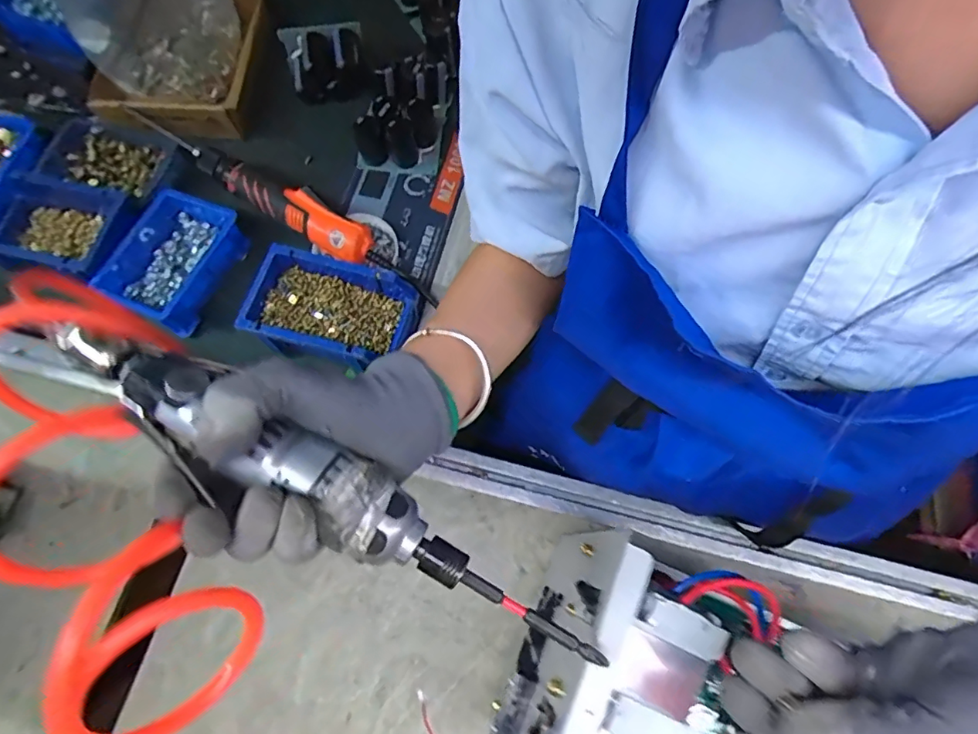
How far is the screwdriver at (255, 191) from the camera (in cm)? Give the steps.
Edges: (126, 108), (371, 249)
Actual size across the line of sight ~ 33.3 cm
Size in the image = sqrt((371 - 126)**2 + (249 - 108)**2) = 283 px
Focal length ~ 520 px
Depth = focal length * actual size / size in the image = 520 * 33.3 / 283 = 61.2 cm
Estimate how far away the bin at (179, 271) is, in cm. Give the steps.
Edges: (212, 203), (138, 313)
Actual size across the line of sight ~ 15.0 cm
Size in the image = sqrt((212 - 138)**2 + (313 - 203)**2) = 133 px
Depth = focal length * actual size / size in the image = 520 * 15.0 / 133 = 58.6 cm
